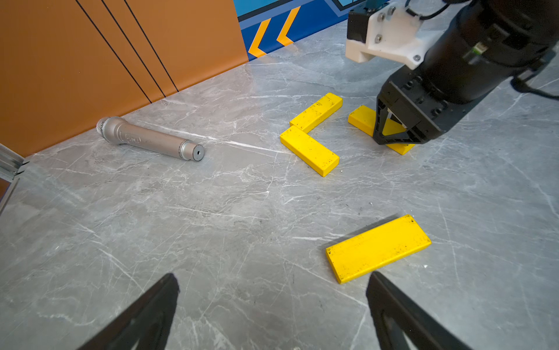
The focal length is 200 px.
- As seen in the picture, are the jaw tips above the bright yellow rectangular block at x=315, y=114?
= nope
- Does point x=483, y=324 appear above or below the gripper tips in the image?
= below
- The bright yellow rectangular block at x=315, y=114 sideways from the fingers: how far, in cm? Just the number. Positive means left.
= -6.5
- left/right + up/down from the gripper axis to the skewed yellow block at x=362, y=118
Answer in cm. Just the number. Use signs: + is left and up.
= [-12.8, 2.4]
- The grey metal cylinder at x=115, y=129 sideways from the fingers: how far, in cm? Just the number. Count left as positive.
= 28.5
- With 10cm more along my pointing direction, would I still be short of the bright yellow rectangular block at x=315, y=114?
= yep
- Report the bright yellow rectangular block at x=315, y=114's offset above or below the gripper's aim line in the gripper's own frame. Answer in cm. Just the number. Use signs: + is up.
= 2.3
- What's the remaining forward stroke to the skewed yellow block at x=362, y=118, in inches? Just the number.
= 8.7
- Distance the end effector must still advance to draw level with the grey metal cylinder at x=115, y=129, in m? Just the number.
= 0.285
